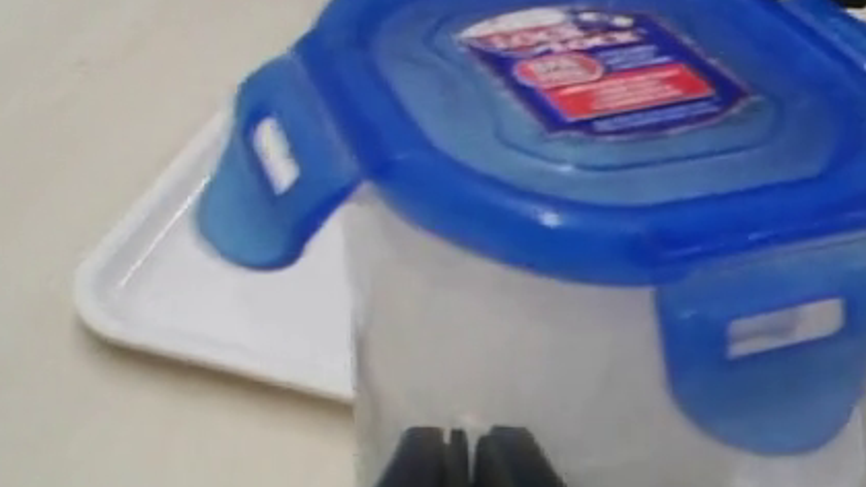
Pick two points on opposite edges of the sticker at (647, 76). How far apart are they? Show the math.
Actual span ≈ 3.7 cm
Endpoints: (478, 60), (741, 86)
Apparent span = √((741 − 478)² + (86 − 60)²) = 264 px
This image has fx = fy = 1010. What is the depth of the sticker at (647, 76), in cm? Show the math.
Depth = focal length × actual span ÷ apparent span = 1010 × 3.7 ÷ 264 = 14.2 cm
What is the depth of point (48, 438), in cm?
29.2
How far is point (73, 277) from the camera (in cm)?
34.5
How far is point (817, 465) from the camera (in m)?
0.308
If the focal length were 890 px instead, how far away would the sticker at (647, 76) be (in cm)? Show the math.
Depth = focal length × actual span ÷ apparent span = 890 × 3.7 ÷ 264 = 12.5 cm
